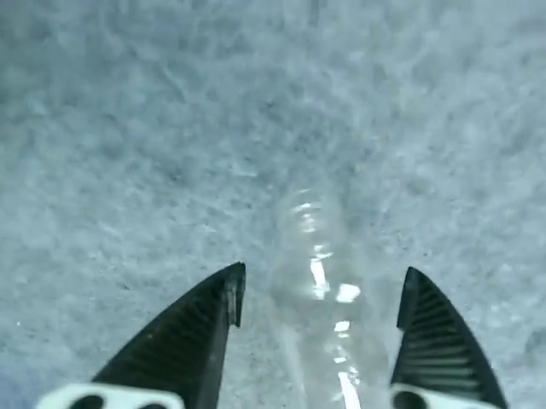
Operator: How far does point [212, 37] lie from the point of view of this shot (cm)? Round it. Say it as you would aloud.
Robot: eleven centimetres
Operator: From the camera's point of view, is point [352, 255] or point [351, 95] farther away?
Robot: point [352, 255]
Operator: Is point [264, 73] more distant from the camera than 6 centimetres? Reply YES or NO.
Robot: YES
